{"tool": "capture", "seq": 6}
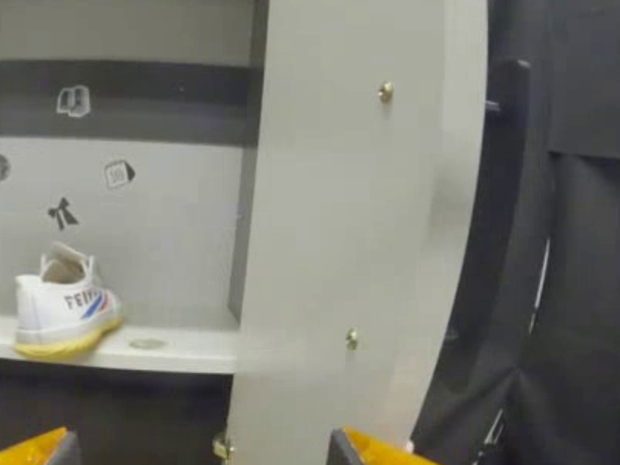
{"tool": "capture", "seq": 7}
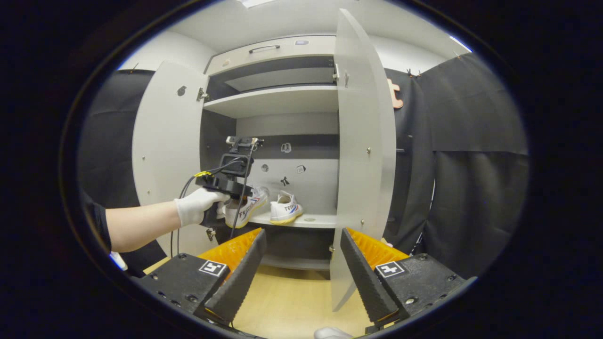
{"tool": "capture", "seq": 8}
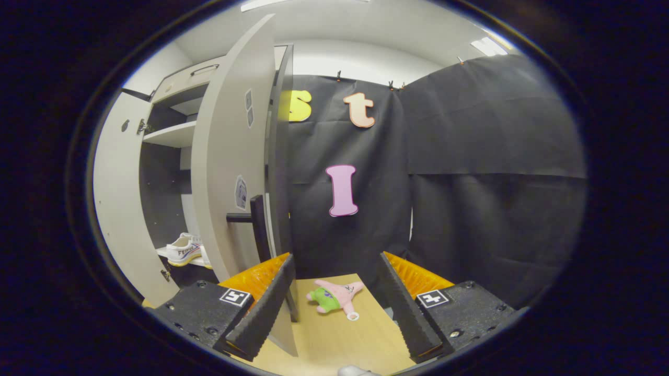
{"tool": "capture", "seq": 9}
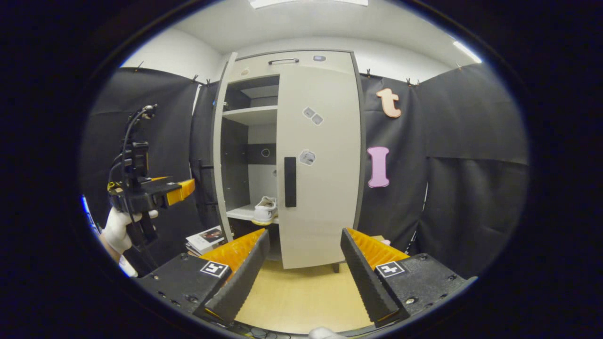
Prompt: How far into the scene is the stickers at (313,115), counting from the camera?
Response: 0.379 metres

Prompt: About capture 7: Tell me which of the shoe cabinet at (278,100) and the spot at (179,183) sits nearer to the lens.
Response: the spot at (179,183)

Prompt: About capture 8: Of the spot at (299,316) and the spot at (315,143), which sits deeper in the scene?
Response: the spot at (315,143)

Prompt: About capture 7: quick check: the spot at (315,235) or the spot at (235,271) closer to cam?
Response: the spot at (235,271)

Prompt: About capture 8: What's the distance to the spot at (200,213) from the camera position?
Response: 0.105 metres

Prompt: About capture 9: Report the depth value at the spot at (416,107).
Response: 0.845 metres

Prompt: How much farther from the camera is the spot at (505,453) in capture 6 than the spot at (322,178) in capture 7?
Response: 0.443 metres

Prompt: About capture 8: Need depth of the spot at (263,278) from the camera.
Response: 0.095 metres

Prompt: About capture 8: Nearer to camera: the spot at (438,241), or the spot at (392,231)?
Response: the spot at (438,241)

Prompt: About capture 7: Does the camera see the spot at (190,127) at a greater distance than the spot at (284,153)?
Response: no

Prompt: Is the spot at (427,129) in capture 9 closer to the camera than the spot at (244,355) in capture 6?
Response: no

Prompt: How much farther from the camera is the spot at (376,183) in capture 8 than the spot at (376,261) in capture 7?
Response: 0.884 metres

